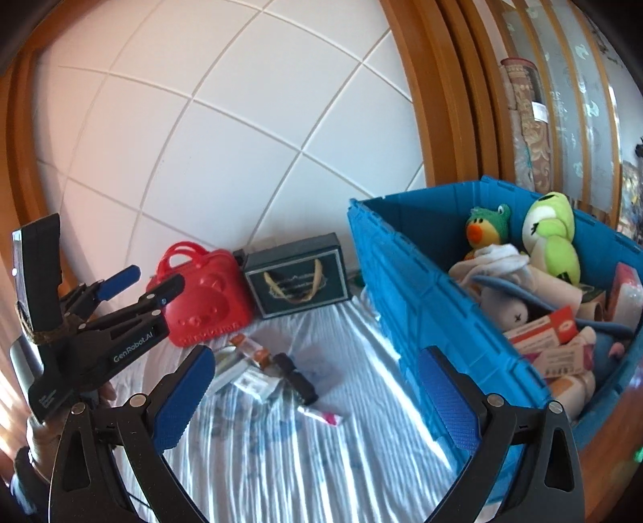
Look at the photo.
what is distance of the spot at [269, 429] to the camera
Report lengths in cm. Approx. 41.6 cm.
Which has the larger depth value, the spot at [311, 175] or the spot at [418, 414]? The spot at [311, 175].
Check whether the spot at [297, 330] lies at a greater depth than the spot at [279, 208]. No.
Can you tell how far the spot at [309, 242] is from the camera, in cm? Approx. 70.5 cm.
